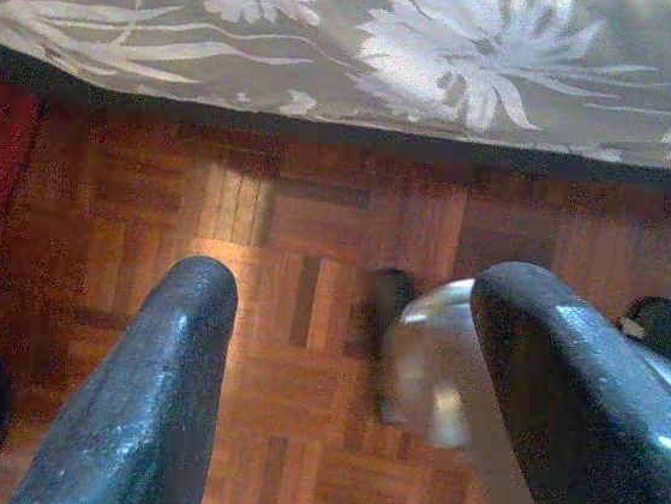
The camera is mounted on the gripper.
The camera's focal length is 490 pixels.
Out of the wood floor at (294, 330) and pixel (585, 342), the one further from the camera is the wood floor at (294, 330).
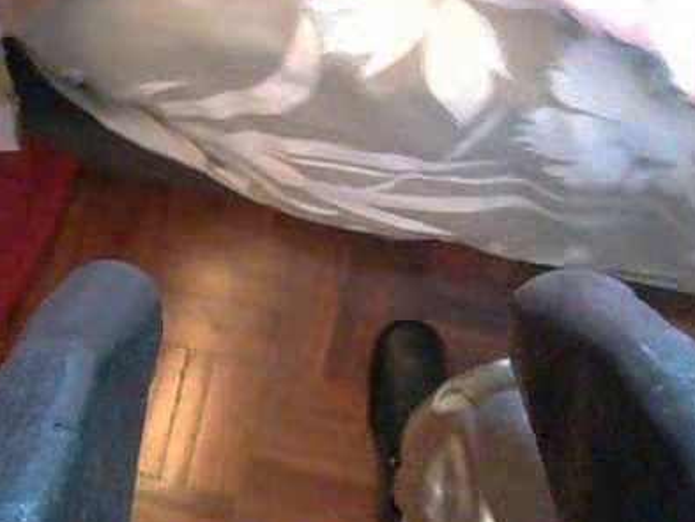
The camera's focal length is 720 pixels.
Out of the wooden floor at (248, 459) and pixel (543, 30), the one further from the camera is the wooden floor at (248, 459).
